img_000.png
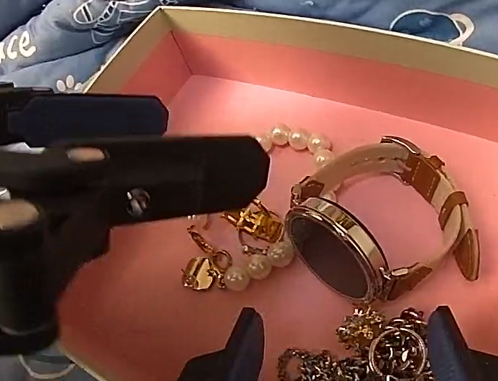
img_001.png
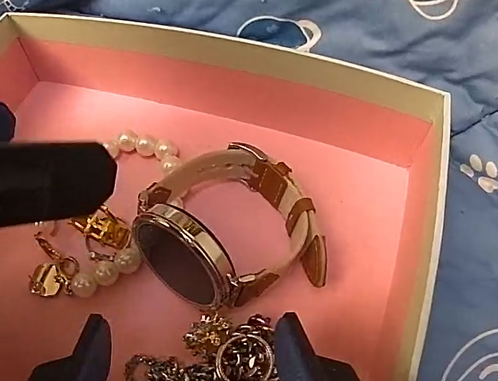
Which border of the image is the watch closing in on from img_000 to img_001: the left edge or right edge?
Left edge.

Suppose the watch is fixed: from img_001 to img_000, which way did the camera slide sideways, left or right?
Left.

